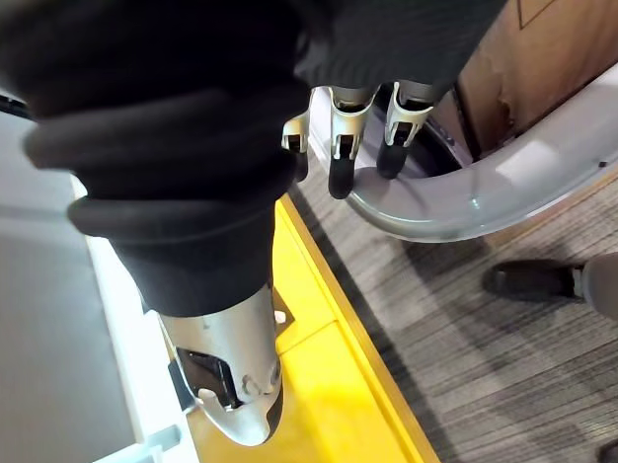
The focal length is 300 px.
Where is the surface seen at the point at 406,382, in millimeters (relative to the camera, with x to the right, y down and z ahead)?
(202, 314, 615)

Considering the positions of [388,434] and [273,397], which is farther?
[388,434]

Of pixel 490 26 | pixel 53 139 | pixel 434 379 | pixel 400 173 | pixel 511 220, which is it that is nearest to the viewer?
pixel 53 139

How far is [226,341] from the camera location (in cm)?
7.5

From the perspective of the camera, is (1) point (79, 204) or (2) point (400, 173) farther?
(2) point (400, 173)

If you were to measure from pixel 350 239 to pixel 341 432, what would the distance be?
40.6 centimetres

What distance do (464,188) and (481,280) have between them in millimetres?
526

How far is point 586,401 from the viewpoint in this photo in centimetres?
46.9

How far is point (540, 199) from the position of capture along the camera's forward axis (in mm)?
112

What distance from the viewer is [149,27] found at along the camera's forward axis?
0.039 m

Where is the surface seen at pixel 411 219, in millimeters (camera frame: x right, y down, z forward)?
(46, -5, 136)

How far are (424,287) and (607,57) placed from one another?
56.4 centimetres

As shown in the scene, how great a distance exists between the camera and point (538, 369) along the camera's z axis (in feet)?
1.667

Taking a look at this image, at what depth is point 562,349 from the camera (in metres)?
0.496

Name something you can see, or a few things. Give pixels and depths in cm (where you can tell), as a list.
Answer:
- shoe [527,280]
- cardboard box [554,45]: 10.9 cm
- grey carpet [464,332]: 57.3 cm

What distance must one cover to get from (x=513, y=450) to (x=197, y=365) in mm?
674

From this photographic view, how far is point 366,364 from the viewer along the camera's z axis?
0.504 metres

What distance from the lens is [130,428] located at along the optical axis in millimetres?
751
